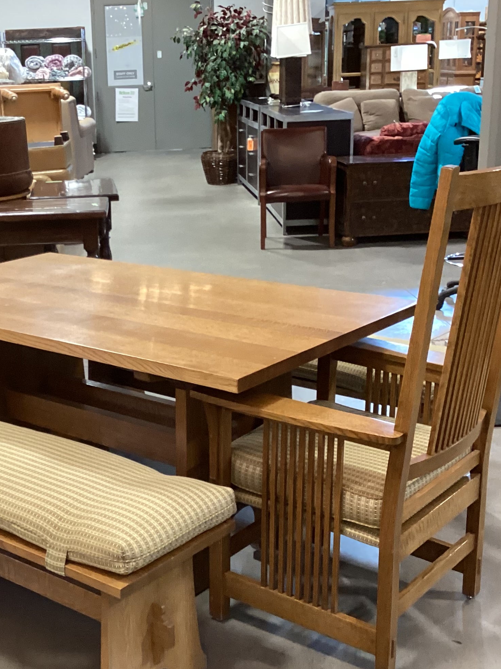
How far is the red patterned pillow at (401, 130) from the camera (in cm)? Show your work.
Edge pixels: (380, 130), (425, 129)
Actual span ≈ 36.7 cm
Span in pixels = sqrt((425 - 380)^2 + (130 - 129)^2) = 45 px
Focal length ≈ 890 px
Distance = focal length * actual span / span in pixels = 890 * 36.7 / 45 = 725.8 cm
